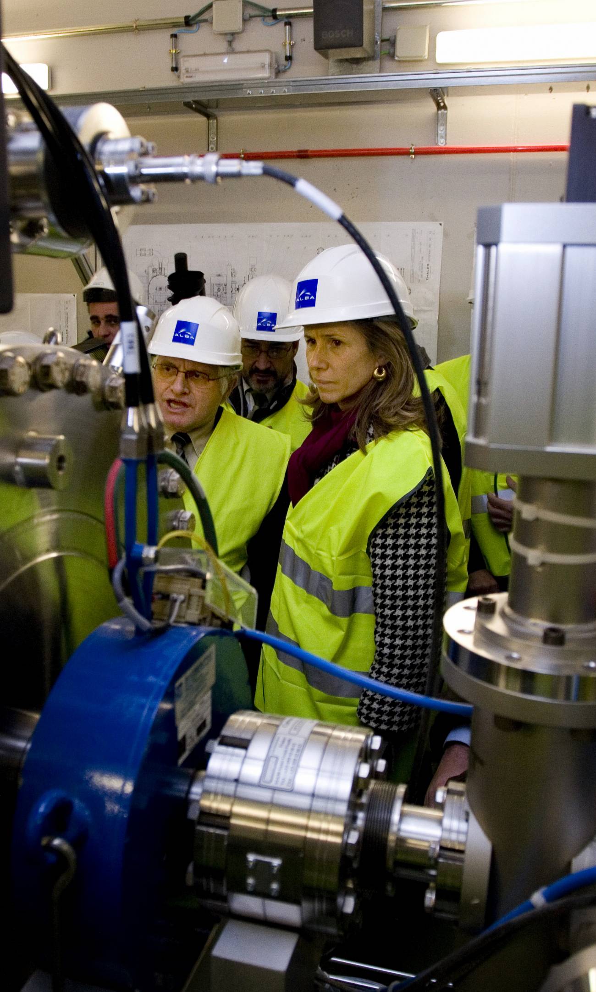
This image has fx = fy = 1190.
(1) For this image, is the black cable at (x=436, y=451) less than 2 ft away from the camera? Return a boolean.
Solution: False
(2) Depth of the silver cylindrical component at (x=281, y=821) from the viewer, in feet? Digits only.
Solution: 4.3
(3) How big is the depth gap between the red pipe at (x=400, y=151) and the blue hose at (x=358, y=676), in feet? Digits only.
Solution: 10.8
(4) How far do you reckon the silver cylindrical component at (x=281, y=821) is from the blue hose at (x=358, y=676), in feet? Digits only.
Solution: 0.9
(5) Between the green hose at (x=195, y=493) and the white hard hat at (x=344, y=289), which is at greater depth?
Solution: white hard hat
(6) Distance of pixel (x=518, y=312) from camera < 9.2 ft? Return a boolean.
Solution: True
